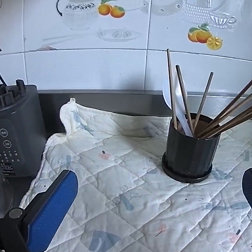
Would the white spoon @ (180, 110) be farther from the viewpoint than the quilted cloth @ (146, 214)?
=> yes
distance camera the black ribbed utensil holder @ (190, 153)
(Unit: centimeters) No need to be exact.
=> about 36 cm
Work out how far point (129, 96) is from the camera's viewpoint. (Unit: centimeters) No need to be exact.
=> about 50 cm
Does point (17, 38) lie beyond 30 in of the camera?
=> no
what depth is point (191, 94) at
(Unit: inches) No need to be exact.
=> about 20 in
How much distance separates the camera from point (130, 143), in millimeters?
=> about 508 mm
